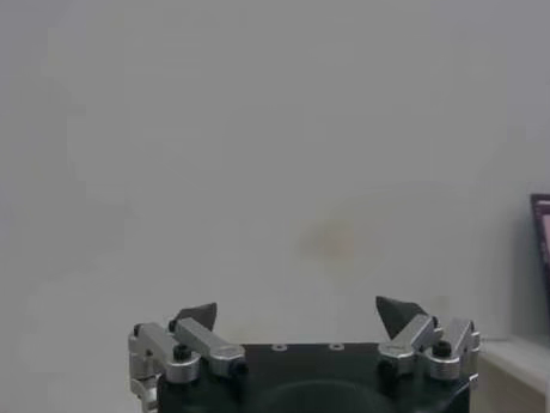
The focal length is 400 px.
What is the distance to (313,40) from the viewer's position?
0.655 metres

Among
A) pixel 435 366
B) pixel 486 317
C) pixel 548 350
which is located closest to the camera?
pixel 435 366

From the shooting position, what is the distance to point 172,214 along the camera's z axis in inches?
24.71

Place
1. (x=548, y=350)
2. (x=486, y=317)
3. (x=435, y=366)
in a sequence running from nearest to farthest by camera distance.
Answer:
(x=435, y=366), (x=548, y=350), (x=486, y=317)

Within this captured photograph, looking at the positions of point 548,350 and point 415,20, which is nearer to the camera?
point 548,350

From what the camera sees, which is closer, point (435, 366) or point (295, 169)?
point (435, 366)

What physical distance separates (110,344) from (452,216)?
591mm

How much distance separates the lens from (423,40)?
2.200ft

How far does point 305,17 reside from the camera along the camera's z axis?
25.80 inches

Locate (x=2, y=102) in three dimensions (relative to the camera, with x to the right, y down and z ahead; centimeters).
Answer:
(-42.2, -16.1, 62.1)

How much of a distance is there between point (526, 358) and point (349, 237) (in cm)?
30.4

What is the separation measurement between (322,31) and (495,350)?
1.873 feet

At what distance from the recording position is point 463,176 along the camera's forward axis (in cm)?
66.4

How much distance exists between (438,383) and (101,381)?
0.607 m

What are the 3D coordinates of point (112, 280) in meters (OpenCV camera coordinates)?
(-0.253, 0.116, 0.619)

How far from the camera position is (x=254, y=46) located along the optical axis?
64.7 centimetres

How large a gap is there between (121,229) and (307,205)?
29.7 centimetres

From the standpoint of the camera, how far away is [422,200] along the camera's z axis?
65.7 centimetres

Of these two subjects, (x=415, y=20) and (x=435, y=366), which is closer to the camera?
(x=435, y=366)

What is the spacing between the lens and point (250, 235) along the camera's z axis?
63.5 cm

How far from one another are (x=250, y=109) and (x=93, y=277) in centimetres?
36.0

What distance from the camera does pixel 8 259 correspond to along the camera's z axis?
2.001ft

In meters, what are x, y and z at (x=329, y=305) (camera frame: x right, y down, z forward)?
(0.089, 0.161, 0.641)
